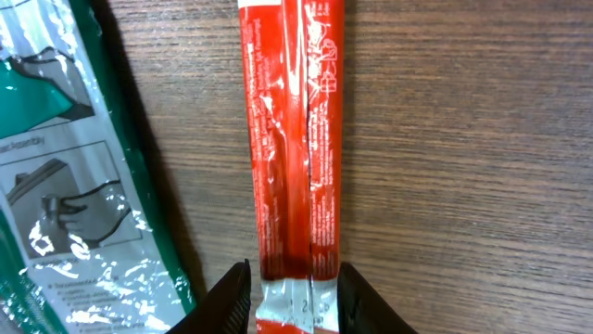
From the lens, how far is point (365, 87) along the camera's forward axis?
0.090 metres

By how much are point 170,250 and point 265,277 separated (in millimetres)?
44

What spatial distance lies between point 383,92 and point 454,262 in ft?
0.199

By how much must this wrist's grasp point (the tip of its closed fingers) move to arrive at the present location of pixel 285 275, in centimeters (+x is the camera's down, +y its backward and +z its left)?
(0.1, -0.4, 0.2)

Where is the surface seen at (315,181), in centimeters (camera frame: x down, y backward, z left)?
(0.4, -8.8, -0.6)

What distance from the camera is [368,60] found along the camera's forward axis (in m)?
0.088

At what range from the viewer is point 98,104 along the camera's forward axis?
10.1 centimetres

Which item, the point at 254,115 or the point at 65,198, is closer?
the point at 254,115

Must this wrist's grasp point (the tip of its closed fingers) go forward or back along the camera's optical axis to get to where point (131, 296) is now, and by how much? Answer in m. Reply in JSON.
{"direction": "forward", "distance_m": 0.029}

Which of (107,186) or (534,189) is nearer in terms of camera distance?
(534,189)

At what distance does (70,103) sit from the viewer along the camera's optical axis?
4.01 inches

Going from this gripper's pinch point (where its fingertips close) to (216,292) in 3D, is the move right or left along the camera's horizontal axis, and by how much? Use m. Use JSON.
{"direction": "left", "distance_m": 0.018}

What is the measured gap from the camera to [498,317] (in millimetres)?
100

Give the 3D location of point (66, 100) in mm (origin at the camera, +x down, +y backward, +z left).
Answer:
(-22, -102, 78)

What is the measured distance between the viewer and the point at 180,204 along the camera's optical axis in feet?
0.383

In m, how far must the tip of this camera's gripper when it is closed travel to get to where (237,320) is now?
0.022

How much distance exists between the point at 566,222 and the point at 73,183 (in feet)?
0.539

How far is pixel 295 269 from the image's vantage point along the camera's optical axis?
0.320 feet

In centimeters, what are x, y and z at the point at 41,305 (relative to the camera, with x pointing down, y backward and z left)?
(6.1, -13.0, 11.0)

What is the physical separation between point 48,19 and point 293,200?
9.8 centimetres

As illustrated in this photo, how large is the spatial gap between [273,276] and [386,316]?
0.046 m

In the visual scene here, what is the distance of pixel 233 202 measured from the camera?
0.111m

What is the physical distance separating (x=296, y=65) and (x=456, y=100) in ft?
0.153

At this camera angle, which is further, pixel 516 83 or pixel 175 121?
pixel 175 121

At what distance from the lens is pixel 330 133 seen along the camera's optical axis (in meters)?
0.085
